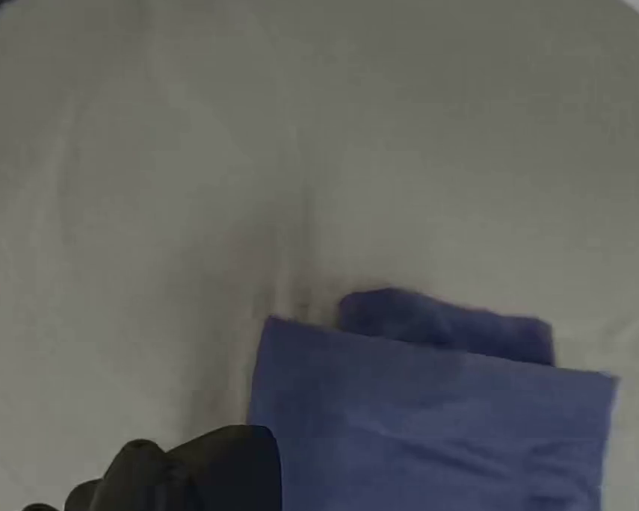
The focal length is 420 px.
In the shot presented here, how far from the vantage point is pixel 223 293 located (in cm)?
27.3

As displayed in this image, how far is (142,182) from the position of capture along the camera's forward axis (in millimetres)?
299

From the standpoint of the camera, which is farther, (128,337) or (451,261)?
(451,261)

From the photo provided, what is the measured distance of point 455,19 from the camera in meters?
0.445

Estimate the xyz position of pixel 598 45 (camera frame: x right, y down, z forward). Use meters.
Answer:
(0.415, -0.345, 0.511)

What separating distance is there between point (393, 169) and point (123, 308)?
0.724 feet

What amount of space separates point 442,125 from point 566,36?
347mm

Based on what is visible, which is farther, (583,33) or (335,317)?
(583,33)

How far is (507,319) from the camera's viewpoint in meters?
0.283

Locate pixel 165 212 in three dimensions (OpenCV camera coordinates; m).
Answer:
(-0.109, -0.029, 0.292)

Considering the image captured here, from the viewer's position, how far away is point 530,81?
0.415 meters

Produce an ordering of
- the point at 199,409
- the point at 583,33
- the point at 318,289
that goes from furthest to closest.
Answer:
the point at 583,33, the point at 318,289, the point at 199,409

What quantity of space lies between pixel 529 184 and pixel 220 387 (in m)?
0.301

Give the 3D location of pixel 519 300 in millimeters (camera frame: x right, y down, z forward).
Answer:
(148, 35, 291)

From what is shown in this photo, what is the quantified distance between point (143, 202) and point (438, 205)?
221 mm

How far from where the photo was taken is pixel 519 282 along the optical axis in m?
0.298

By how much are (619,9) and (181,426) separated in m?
1.009

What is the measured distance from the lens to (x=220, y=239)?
28.9cm

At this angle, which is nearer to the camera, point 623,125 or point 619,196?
point 619,196

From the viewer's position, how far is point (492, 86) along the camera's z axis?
0.397 metres

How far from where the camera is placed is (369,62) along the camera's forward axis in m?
0.380

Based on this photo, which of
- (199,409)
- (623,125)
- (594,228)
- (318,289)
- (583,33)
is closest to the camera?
(199,409)

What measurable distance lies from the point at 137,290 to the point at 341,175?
0.168 metres
